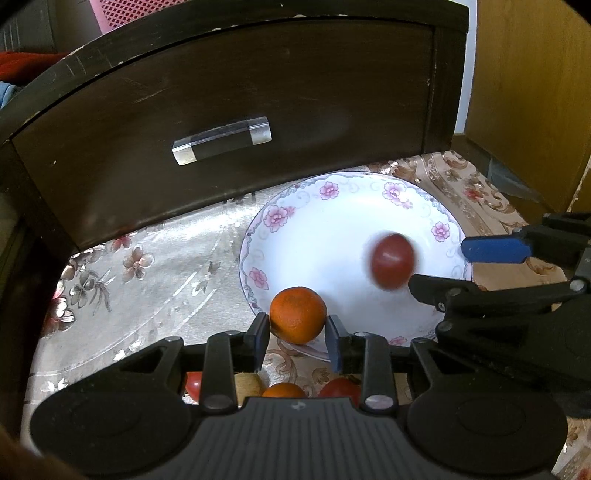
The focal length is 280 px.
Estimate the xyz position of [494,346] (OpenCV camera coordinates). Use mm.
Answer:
(68, 31, 73)

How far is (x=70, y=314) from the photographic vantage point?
22.1 cm

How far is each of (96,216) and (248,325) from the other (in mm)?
216

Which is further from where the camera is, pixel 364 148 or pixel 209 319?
pixel 364 148

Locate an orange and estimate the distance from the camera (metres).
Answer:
[297, 314], 0.138 metres

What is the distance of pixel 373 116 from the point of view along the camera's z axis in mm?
247

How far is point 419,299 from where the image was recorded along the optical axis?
15.3 cm

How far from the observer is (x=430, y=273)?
20.0cm

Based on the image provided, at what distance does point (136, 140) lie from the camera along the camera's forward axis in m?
0.205

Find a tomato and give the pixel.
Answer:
[192,384]

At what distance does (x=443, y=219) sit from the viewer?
20.8 centimetres

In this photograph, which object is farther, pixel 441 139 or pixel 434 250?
pixel 441 139

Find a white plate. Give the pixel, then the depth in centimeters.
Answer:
(332,236), 24.0 centimeters

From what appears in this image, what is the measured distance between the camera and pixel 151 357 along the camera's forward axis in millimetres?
80

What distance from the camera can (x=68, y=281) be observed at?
246mm

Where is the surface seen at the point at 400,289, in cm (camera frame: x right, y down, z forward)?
(7.9, 2.6, 20.1)

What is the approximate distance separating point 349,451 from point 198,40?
0.837 ft

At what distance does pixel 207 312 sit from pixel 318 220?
12.8 cm

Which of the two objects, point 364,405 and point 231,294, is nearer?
point 364,405

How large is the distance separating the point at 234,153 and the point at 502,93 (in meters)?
0.750
